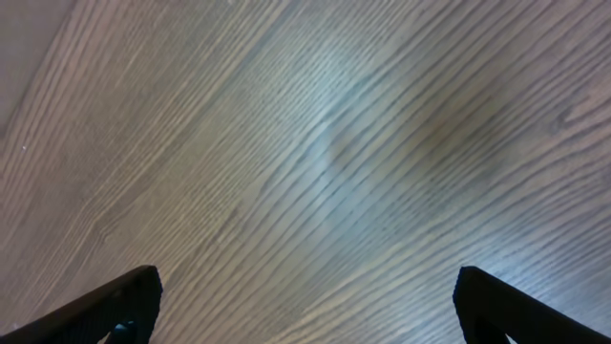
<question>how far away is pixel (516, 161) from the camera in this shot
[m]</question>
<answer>Relative to the camera, pixel (516, 161) sits at a depth of 0.231 meters.</answer>
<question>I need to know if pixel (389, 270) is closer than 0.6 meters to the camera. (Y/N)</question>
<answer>Y.</answer>
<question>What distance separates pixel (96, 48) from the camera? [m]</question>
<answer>From where the picture was taken, pixel (96, 48) is about 0.305 meters away.</answer>
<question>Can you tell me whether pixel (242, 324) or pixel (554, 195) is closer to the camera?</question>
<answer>Between pixel (242, 324) and pixel (554, 195), the one that comes first in depth is pixel (554, 195).</answer>
